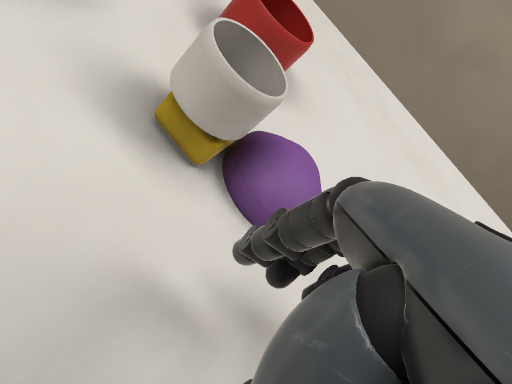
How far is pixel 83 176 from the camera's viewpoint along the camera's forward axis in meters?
0.238

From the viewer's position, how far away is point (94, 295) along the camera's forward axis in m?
0.207

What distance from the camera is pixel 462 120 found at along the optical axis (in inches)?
72.09

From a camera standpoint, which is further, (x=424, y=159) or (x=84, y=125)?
(x=424, y=159)

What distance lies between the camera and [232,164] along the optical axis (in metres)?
0.320

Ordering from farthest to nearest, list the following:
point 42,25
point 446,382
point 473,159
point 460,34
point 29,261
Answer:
1. point 473,159
2. point 460,34
3. point 42,25
4. point 29,261
5. point 446,382

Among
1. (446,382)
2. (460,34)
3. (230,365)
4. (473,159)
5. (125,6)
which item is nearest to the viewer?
(446,382)

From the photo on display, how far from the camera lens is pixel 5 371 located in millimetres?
166

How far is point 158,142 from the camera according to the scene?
0.966 ft

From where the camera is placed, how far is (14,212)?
0.201 m

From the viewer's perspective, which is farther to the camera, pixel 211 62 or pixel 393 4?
pixel 393 4

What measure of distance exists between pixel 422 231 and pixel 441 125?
78.58 inches

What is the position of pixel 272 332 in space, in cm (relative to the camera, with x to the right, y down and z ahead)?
(1.1, 9.8, 27.7)

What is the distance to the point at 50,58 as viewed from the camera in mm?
266

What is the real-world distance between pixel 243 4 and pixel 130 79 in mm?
164

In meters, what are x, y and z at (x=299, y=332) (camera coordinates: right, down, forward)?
(0.010, 0.031, 0.088)

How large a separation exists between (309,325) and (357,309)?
0.011 metres

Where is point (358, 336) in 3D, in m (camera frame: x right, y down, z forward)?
(0.020, 0.029, 0.080)

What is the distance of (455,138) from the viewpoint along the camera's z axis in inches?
74.27

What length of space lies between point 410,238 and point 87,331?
0.170 meters

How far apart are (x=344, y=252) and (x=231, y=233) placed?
0.189 metres

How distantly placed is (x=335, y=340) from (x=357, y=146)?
49.7cm

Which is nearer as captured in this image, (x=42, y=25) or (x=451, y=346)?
(x=451, y=346)
